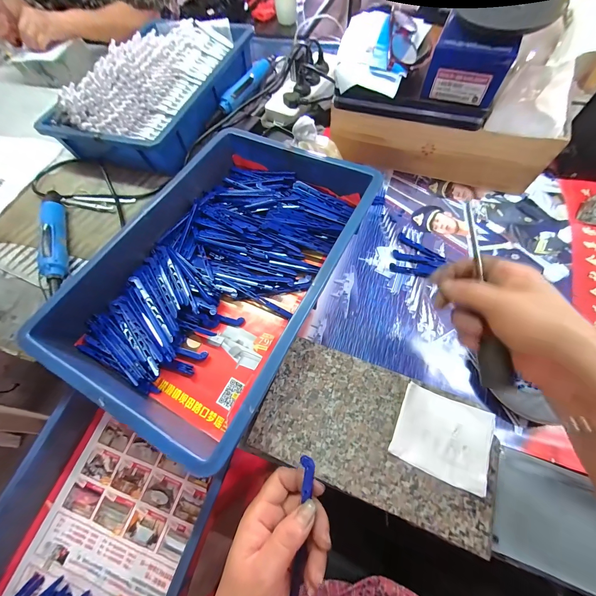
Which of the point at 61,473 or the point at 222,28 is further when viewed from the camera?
the point at 222,28

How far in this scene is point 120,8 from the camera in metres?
0.73

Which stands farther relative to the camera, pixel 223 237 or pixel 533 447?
pixel 223 237

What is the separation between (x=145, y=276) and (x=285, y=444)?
0.30 m

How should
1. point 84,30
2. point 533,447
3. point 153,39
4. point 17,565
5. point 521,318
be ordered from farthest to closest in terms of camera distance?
point 84,30, point 153,39, point 17,565, point 533,447, point 521,318

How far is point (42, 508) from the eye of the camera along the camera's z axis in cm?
42.6

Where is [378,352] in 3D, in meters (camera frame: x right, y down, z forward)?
(0.106, 0.071, 0.347)

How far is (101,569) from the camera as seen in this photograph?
1.296 ft

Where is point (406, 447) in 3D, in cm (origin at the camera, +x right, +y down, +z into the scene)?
(11.1, 15.2, 27.1)

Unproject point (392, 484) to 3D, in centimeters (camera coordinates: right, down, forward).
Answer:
(9.4, 18.5, 26.4)

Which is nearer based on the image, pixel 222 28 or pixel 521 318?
pixel 521 318

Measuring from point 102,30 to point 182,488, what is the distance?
114.4 centimetres

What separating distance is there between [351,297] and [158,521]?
461mm

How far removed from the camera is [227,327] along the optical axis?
37.0 centimetres

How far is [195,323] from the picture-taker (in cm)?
36.4

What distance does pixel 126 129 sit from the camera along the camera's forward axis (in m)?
0.54

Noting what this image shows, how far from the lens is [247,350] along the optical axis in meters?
0.35

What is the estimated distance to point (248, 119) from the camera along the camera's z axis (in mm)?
538

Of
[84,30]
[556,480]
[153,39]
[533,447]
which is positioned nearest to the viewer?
[556,480]

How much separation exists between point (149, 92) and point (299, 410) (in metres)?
0.70

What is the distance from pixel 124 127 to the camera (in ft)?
1.76

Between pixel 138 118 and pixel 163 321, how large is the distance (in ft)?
1.56

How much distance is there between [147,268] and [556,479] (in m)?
0.54
